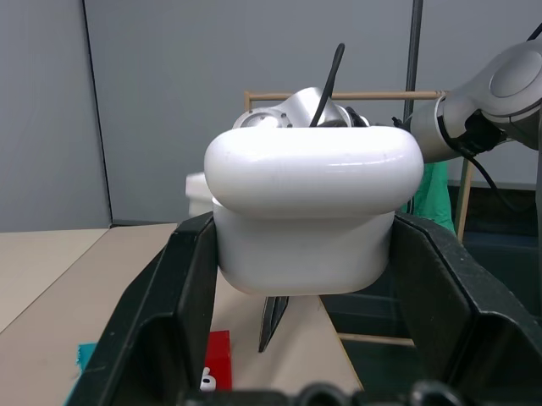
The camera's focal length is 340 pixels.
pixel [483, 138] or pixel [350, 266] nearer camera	pixel [350, 266]
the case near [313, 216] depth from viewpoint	3.2 inches
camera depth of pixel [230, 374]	10.5 inches
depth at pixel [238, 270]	3.7 inches
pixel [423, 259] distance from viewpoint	3.0 inches
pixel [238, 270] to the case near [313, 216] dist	1.1 inches
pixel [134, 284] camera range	2.6 inches
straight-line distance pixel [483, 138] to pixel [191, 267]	13.5 inches
